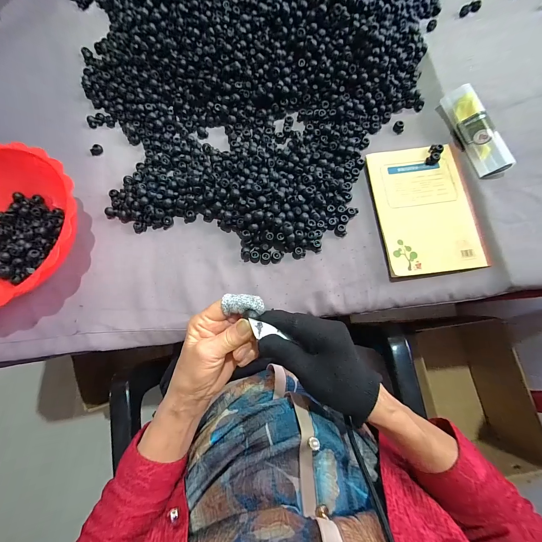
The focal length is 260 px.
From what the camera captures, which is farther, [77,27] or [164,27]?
[77,27]

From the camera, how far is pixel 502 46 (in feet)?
1.611

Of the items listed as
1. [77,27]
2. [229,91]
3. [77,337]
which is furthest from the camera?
[77,27]

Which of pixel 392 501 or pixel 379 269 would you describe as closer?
pixel 392 501

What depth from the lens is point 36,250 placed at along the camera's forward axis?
39.6 centimetres

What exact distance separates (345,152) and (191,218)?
0.272 meters

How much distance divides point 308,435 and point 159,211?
14.30 inches

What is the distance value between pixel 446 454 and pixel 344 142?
0.431 meters

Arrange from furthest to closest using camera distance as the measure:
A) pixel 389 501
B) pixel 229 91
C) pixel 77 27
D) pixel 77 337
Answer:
pixel 77 27, pixel 229 91, pixel 77 337, pixel 389 501

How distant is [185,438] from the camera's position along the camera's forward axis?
272 mm

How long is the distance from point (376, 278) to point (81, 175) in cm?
51.8

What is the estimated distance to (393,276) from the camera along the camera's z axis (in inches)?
14.98

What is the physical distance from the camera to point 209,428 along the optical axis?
31.8cm

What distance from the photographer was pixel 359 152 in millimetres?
436

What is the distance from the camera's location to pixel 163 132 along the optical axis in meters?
0.455

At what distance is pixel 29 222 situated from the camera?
16.23 inches

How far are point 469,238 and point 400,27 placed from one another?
37.8 cm

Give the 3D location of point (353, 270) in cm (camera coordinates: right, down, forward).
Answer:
(12.5, 0.0, 39.4)

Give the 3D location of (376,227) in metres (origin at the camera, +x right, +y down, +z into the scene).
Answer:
(0.166, -0.068, 0.408)

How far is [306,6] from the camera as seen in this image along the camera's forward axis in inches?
16.42

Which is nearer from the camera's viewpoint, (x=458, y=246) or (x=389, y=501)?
(x=389, y=501)

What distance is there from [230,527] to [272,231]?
32.0 centimetres

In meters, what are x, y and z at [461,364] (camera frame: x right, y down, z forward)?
(0.613, 0.303, 0.839)
